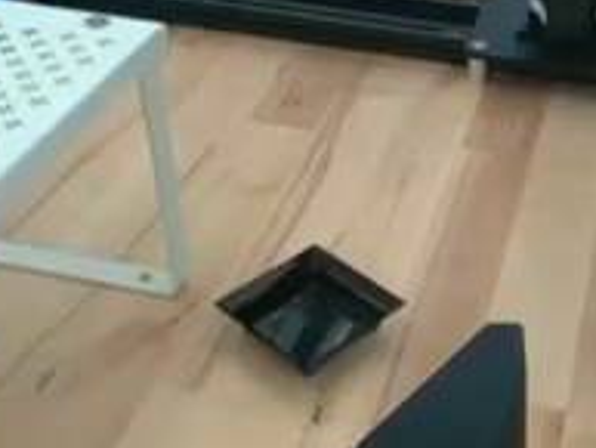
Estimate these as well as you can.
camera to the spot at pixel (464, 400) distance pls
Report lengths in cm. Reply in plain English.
The spot at pixel (464, 400) is at a depth of 8.4 centimeters.
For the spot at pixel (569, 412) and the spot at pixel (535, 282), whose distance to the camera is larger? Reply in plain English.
Seen from the camera, of the spot at pixel (569, 412) and the spot at pixel (535, 282) the further one is the spot at pixel (535, 282).
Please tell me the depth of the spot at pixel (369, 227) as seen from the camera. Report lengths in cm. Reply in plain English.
Seen from the camera, the spot at pixel (369, 227) lies at a depth of 53.4 centimeters.
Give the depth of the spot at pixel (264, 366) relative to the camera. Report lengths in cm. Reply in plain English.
Relative to the camera, the spot at pixel (264, 366) sits at a depth of 45.9 centimeters.
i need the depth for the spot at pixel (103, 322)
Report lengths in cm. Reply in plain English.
The depth of the spot at pixel (103, 322) is 48.9 centimeters.
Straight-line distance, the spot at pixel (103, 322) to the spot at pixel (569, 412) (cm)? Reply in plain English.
The distance from the spot at pixel (103, 322) to the spot at pixel (569, 412) is 21.7 centimeters.
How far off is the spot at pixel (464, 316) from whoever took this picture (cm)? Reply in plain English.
From where the picture was taken, the spot at pixel (464, 316) is about 47.6 centimeters away.
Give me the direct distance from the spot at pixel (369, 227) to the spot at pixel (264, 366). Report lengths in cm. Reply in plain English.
Going straight from the spot at pixel (369, 227) to the spot at pixel (264, 366) covers 11.0 centimeters.
